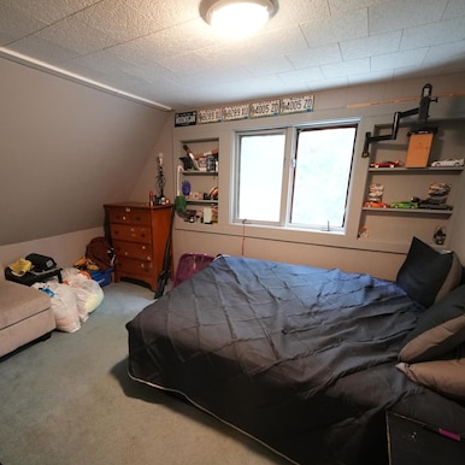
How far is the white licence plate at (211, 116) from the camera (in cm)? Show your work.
Opposite edges: (197, 117), (222, 114)
Real size ≈ 28.9 cm
Size in pixels = √((222 - 197)² + (117 - 114)²) = 25 px
Focal length ≈ 270 px
Distance from the camera = focal length × real size / size in pixels = 270 × 28.9 / 25 = 312.1 cm
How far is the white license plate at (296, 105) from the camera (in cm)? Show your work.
Opposite edges: (280, 106), (313, 103)
Real size ≈ 33.5 cm
Size in pixels = √((313 - 280)² + (106 - 103)²) = 33 px
Distance from the camera = focal length × real size / size in pixels = 270 × 33.5 / 33 = 274.1 cm
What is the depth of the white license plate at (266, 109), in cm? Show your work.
Opposite edges: (249, 110), (280, 106)
Real size ≈ 32.3 cm
Size in pixels = √((280 - 249)² + (110 - 106)²) = 31 px
Distance from the camera = focal length × real size / size in pixels = 270 × 32.3 / 31 = 281.3 cm
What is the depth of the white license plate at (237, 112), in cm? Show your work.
Opposite edges: (222, 113), (249, 111)
Real size ≈ 30.2 cm
Size in pixels = √((249 - 222)² + (113 - 111)²) = 27 px
Distance from the camera = focal length × real size / size in pixels = 270 × 30.2 / 27 = 302.0 cm
